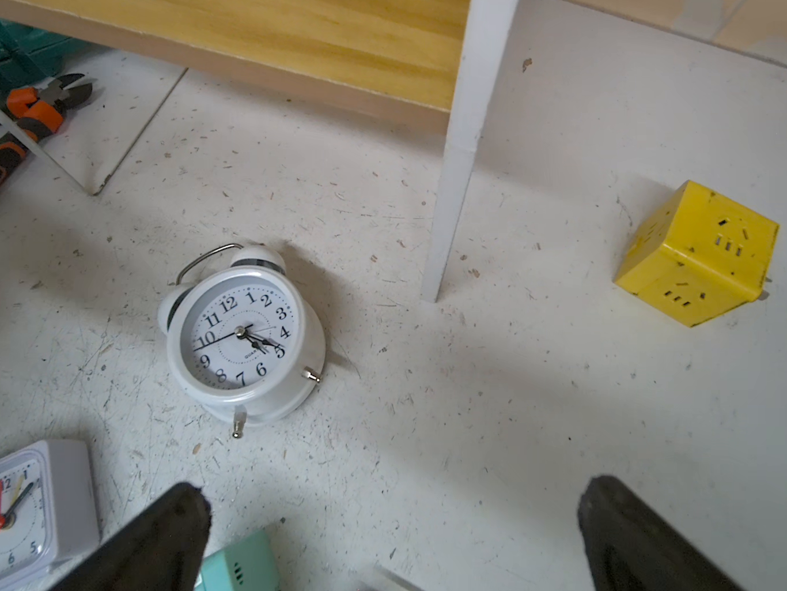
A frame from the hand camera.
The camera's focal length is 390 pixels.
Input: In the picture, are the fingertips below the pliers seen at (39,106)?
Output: Yes.
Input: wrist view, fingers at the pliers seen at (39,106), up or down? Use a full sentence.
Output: Going by the hand-eye camera, the hand must shift toward the pliers seen at (39,106) up.
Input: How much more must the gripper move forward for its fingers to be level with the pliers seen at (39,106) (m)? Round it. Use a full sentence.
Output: Measured along the approach axis, the fingertips are short of the pliers seen at (39,106) by 0.29 m.
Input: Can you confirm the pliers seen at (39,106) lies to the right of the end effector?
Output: no
